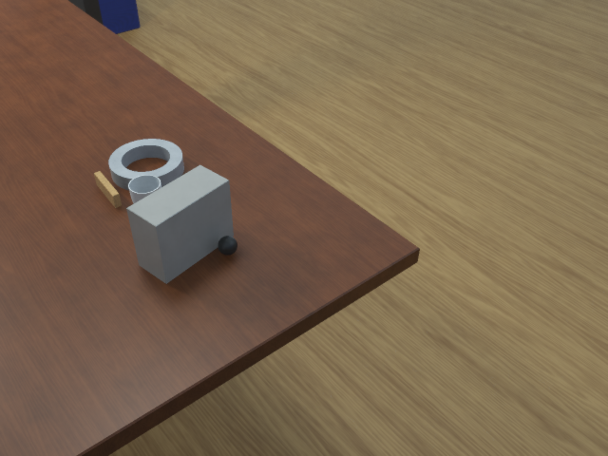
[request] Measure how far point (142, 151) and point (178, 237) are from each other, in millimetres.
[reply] 291 mm
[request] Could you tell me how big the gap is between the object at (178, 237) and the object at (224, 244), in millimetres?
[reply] 5 mm
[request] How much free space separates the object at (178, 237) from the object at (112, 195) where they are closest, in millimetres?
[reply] 121 mm
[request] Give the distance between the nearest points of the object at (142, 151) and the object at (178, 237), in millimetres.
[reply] 108 mm
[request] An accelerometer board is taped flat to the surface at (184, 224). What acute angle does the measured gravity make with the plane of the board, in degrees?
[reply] 0 deg
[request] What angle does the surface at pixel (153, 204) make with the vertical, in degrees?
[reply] 90 deg
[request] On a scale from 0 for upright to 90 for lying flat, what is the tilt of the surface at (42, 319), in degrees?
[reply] 90 deg
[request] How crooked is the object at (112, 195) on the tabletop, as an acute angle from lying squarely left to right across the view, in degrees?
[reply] 54 deg
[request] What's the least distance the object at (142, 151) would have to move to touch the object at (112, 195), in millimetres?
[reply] 15 mm
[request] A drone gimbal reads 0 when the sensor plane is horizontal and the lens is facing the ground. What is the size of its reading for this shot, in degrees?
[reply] 50 deg
